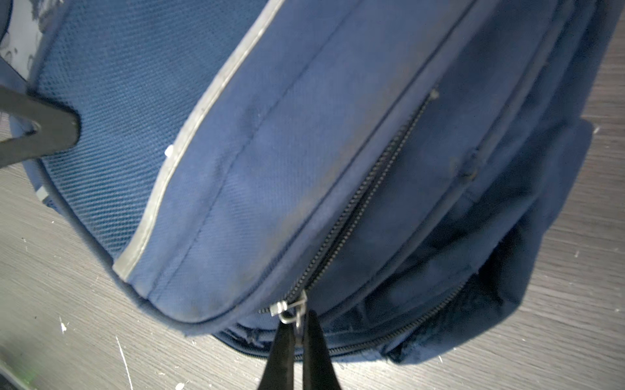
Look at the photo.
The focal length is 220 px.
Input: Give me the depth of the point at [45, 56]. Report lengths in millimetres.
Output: 101 mm
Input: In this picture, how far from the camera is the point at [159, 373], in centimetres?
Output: 23 cm
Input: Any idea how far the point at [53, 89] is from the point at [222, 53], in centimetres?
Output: 9 cm
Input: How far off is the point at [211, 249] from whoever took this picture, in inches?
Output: 4 in
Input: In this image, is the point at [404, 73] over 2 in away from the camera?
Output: Yes
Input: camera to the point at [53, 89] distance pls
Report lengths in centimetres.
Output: 10 cm
